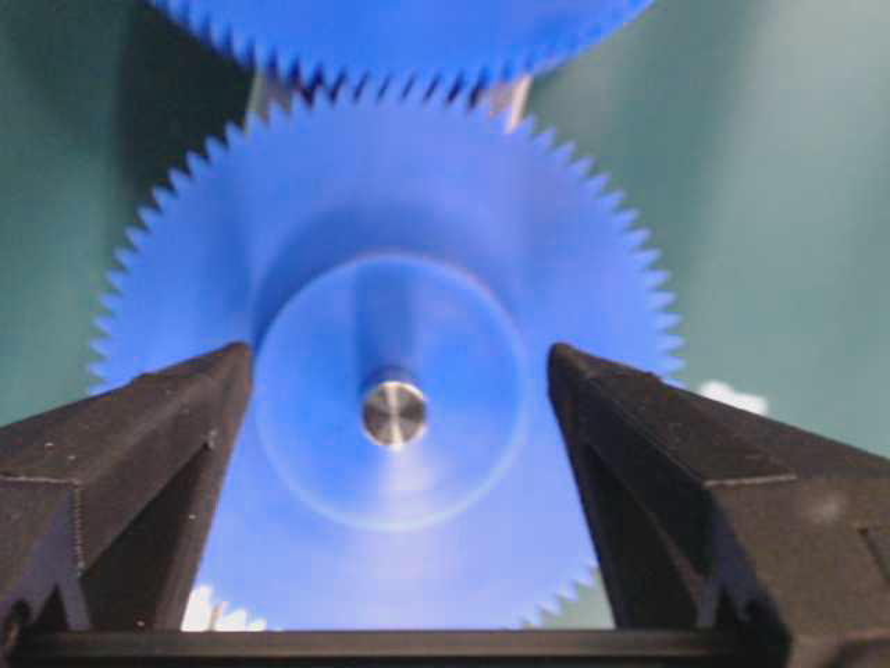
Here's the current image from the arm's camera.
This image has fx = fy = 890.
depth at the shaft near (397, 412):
16.1 cm
